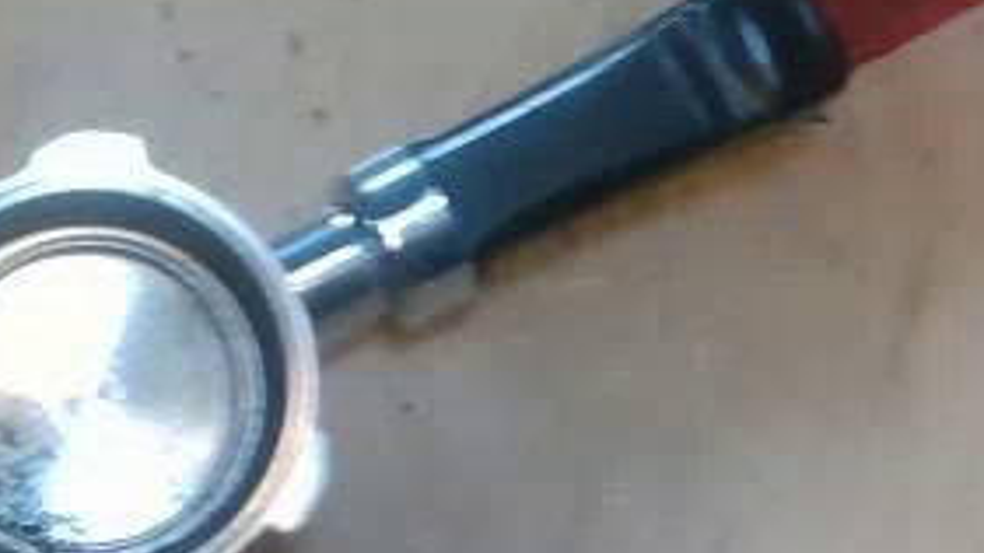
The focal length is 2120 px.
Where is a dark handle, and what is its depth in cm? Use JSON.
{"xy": [747, 47], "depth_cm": 34.1}
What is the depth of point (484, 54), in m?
0.359
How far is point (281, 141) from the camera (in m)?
0.348
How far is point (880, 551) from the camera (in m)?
0.330
